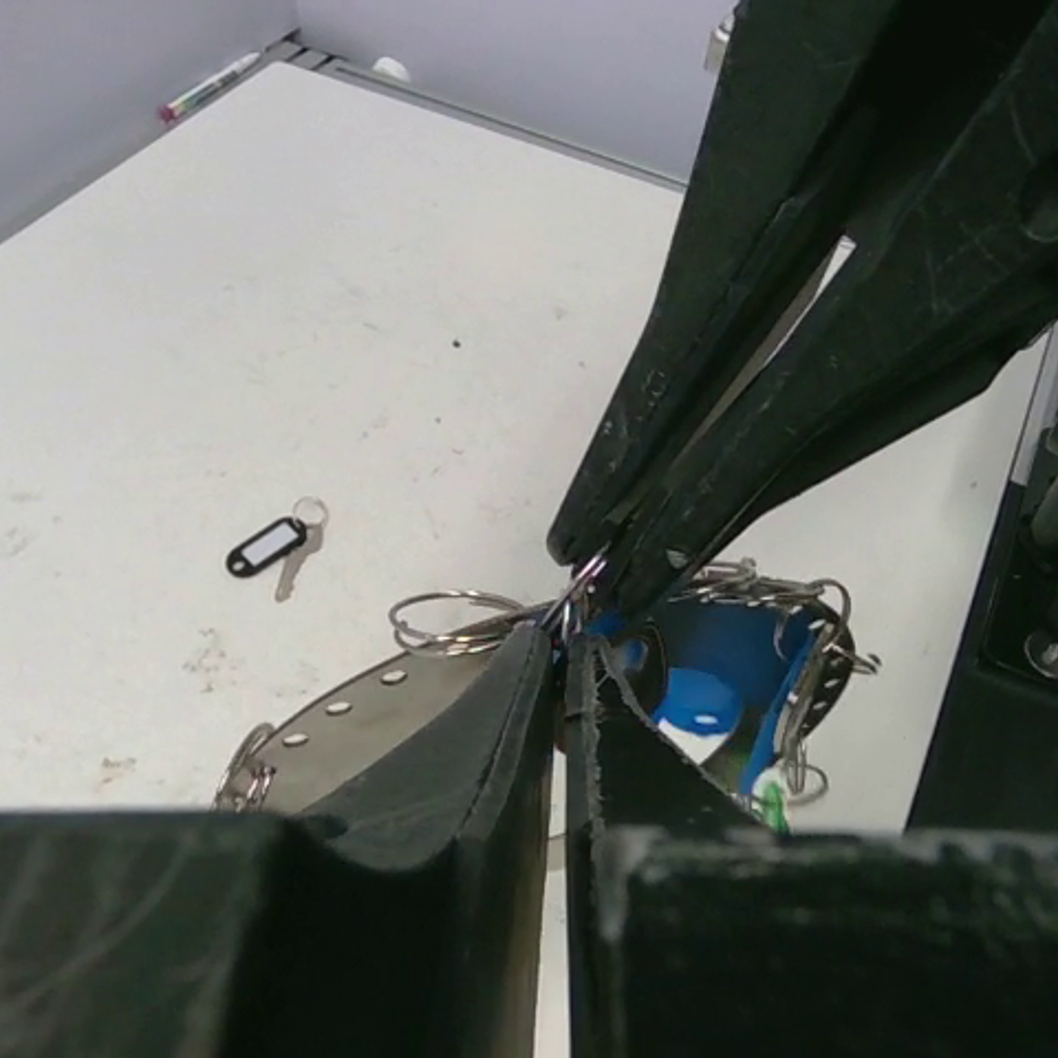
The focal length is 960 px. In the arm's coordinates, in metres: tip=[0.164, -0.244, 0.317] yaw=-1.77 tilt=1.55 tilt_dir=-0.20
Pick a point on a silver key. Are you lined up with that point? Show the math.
Silver key: pixel (307, 512)
Where the gripper would land if lowered straight down: (521, 1041)
Gap right in the picture ≈ -0.140 m
Gap up in the picture ≈ 0.272 m
Picture right, in the arm's axes = (cos(yaw), sin(yaw)) = (cos(-1.77), sin(-1.77)) = (-0.198, -0.980)
Picture up, in the arm's axes = (-sin(yaw), cos(yaw)) = (0.980, -0.198)
Move = gap right * picture right + gap up * picture up = -0.140 * (-0.198, -0.980) + 0.272 * (0.980, -0.198) = (0.294, 0.083) m
Target = tip + move = (0.164, -0.244) + (0.294, 0.083) = (0.458, -0.161) m
Length of the move = sqrt(0.294^2 + 0.083^2) = 0.305 m
Lined up (within 0.02 m)? 0.305 >= 0.02, so no
